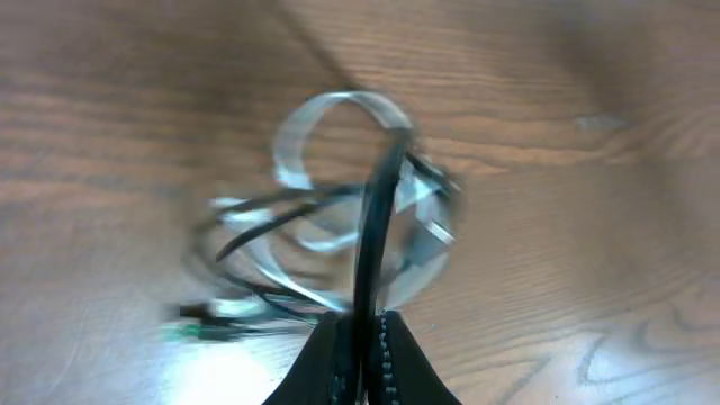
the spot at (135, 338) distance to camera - 8.5 inches
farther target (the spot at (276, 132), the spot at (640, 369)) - The spot at (640, 369)
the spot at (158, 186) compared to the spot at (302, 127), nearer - The spot at (158, 186)
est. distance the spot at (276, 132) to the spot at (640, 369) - 18.2 inches
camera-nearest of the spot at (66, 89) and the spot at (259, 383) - The spot at (66, 89)
